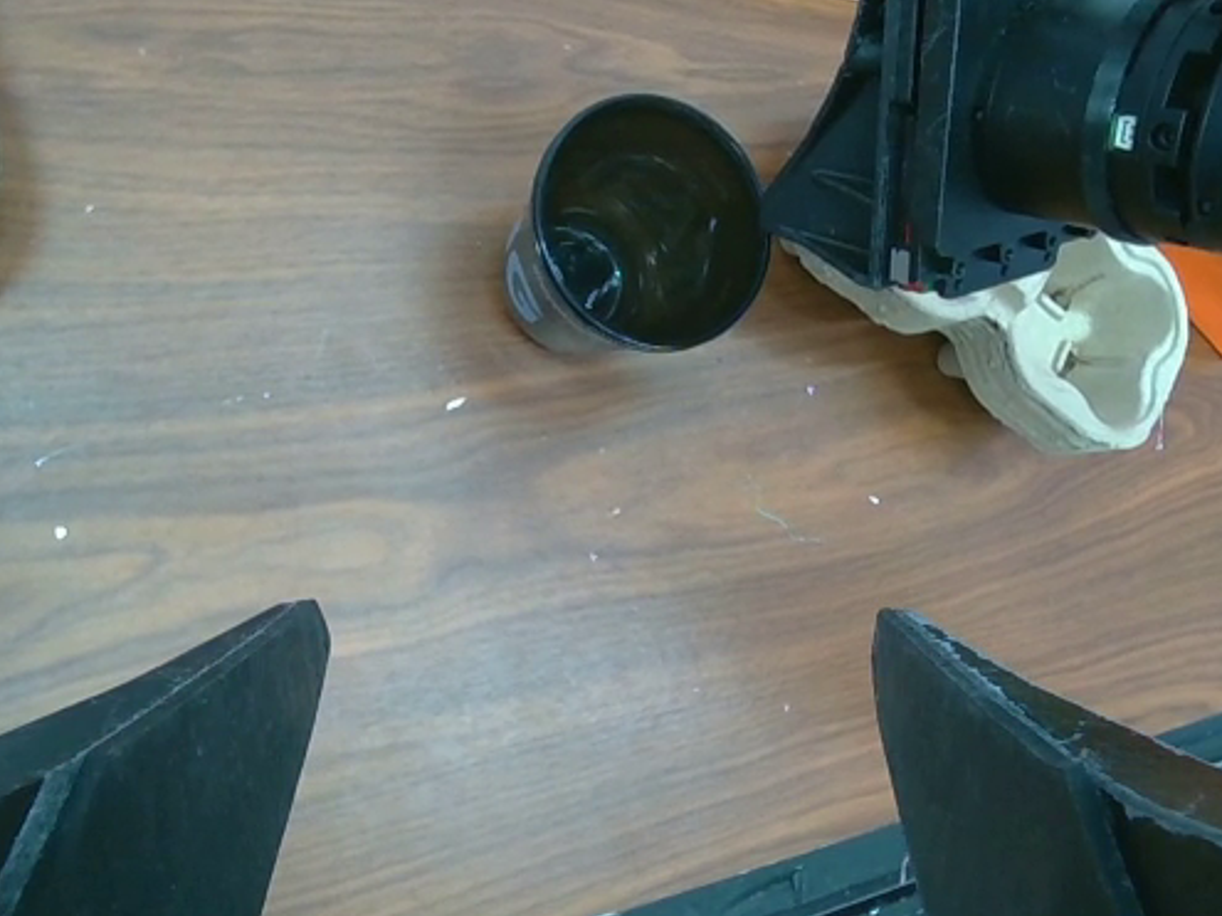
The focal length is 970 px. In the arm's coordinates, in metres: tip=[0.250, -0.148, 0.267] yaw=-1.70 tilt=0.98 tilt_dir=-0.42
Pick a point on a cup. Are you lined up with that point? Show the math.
Cup: pixel (640, 243)
Where the gripper would land if it went straight down: (371, 575)
Error right in the picture ≈ 0.103 m
Error up in the picture ≈ 0.138 m
Picture right, in the arm's axes = (cos(yaw), sin(yaw)) = (cos(-1.70), sin(-1.70)) = (-0.129, -0.992)
Picture up, in the arm's axes = (-sin(yaw), cos(yaw)) = (0.992, -0.129)
Move = error right × picture right + error up × picture up = 0.103 × (-0.129, -0.992) + 0.138 × (0.992, -0.129) = (0.124, -0.120) m
Goal = tip + move = (0.250, -0.148) + (0.124, -0.120) = (0.374, -0.268) m
Length of the move = √(0.124² + (-0.120)²) = 0.173 m
Lined up (within 0.02 m)? 0.173 ≥ 0.02, so no
